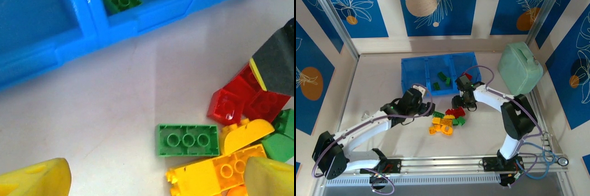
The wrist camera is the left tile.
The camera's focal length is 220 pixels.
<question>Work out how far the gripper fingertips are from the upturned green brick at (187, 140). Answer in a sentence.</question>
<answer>The gap from the gripper tips to the upturned green brick at (187, 140) is around 5.6 in.</answer>
